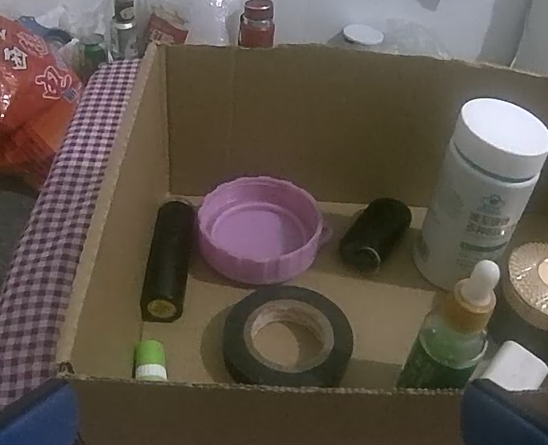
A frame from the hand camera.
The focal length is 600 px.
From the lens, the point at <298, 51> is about 0.330 m away.
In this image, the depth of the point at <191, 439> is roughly 0.201 m.
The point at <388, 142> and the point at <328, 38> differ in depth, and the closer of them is the point at <388, 142>.
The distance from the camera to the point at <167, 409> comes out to 0.186 m.
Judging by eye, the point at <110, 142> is 0.437 m from the camera.
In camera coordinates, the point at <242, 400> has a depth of 0.184 m.
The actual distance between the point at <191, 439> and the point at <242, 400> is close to 0.032 m.
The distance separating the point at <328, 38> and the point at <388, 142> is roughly 1.137 m.
